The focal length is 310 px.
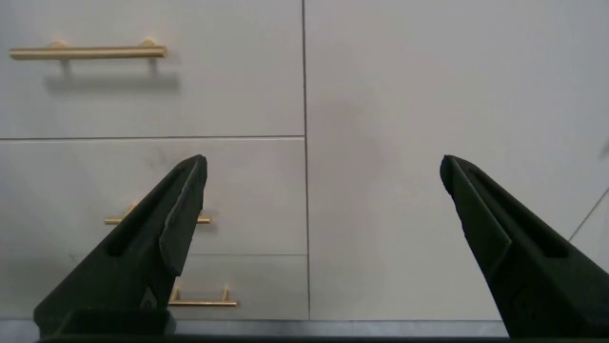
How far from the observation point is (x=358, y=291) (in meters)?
0.581

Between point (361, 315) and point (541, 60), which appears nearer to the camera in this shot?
point (541, 60)

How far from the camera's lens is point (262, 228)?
457 mm

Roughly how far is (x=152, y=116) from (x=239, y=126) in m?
0.099

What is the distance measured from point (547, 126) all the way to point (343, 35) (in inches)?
10.15

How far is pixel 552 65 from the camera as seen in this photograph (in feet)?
1.032

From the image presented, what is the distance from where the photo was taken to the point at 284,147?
0.371 metres

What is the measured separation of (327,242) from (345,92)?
24.2 cm

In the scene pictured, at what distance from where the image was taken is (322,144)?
14.54 inches

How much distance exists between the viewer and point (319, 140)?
1.201 ft

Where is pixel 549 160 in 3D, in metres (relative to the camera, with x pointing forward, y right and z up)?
(0.382, 0.304, 0.011)

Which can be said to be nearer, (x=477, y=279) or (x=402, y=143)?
(x=402, y=143)

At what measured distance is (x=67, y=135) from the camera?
372mm

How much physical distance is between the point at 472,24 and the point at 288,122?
0.680 ft

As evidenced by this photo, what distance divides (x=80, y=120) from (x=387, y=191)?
15.08 inches

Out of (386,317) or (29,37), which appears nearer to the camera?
(29,37)

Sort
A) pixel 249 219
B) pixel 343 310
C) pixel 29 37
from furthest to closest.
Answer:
pixel 343 310 → pixel 249 219 → pixel 29 37

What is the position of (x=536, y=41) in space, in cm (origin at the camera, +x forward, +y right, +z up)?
(30.3, 22.8, 12.5)

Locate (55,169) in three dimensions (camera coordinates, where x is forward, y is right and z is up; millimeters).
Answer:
(394, -316, 0)

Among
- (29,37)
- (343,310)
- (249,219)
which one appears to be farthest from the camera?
(343,310)

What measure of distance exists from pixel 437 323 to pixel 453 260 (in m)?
0.233

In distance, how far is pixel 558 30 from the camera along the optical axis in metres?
0.297

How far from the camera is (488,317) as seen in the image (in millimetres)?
655
